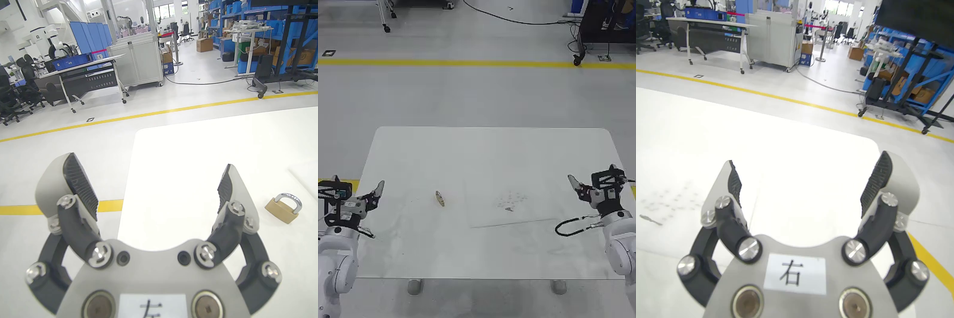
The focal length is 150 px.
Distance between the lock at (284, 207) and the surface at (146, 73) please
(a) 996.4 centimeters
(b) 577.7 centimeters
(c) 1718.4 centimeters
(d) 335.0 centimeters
d
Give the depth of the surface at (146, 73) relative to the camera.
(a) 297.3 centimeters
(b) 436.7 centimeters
a
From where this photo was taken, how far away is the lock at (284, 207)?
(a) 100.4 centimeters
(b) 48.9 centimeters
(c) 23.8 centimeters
c
